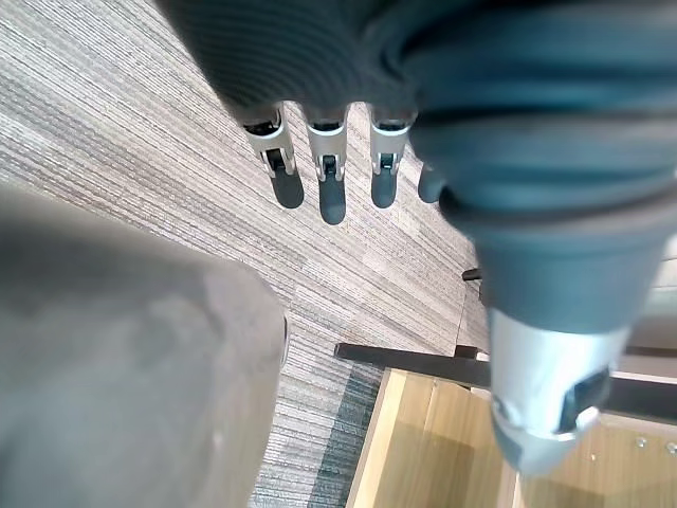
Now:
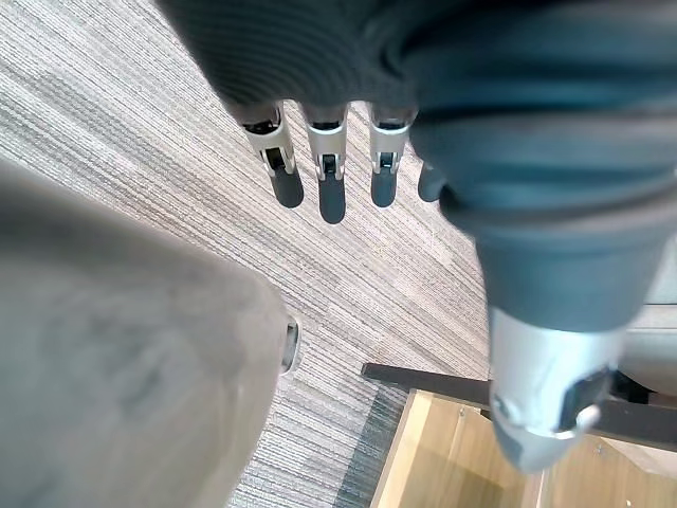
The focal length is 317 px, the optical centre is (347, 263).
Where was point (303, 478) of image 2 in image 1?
[281, 465]
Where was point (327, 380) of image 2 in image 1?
[299, 365]
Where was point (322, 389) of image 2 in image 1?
[294, 375]
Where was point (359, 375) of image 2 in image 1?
[332, 356]
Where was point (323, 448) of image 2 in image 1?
[299, 432]
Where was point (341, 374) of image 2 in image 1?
[313, 357]
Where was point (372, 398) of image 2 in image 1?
[347, 377]
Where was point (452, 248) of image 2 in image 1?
[418, 218]
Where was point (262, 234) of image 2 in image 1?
[214, 215]
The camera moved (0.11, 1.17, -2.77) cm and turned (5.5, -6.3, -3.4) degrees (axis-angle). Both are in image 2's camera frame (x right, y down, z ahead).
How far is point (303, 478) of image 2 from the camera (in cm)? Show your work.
Match in image 1: (281, 465)
Lens distortion: small
Without the rotation = (281, 465) rotated by (-5.5, 6.3, 3.4) degrees = (300, 503)
Shift in y = 503 - 478 = 25 px
Pixels from centre = 503 - 263 = 240 px
Depth = (focal length · move down - pixels from centre · move ahead) / shift = (317 · 1.17 - 240 · (-2.77)) / 25 = (370.89 - (-664.8)) / 25 = 1035.69 / 25 = 41.4 cm
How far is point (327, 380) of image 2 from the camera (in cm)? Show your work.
Match in image 1: (299, 365)
Lens distortion: small
Without the rotation = (299, 365) rotated by (-5.5, 6.3, 3.4) degrees = (326, 396)
Shift in y = 396 - 380 = 16 px
Pixels from centre = 396 - 263 = 133 px
Depth = (focal length · move down - pixels from centre · move ahead) / shift = (317 · 1.17 - 133 · (-2.77)) / 16 = (370.89 - (-368.41)) / 16 = 739.3 / 16 = 46.2 cm
